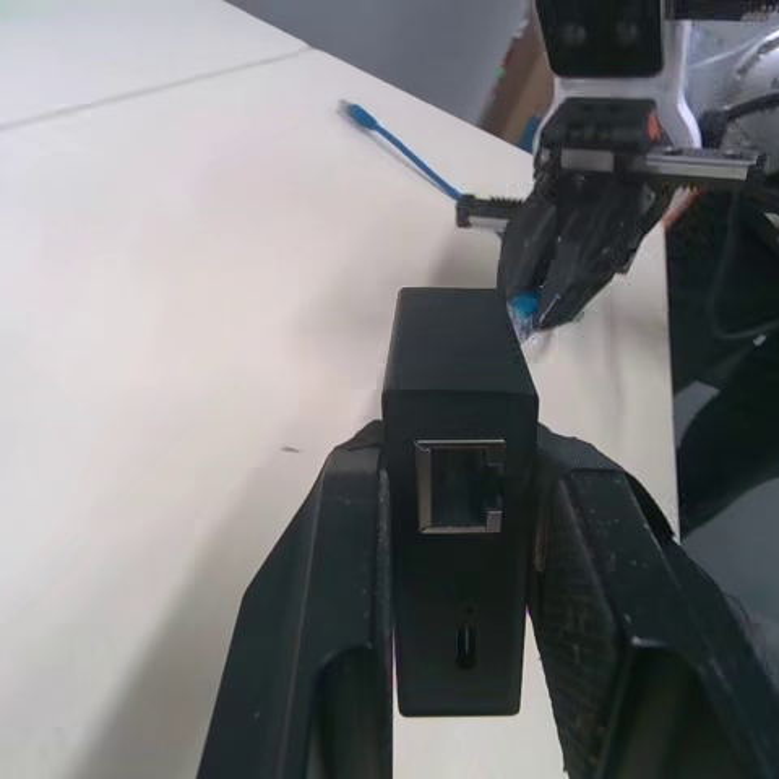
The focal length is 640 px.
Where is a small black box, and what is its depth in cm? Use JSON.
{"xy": [458, 401], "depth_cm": 7.8}
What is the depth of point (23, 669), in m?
0.151
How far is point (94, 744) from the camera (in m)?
0.145
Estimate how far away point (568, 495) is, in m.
0.072
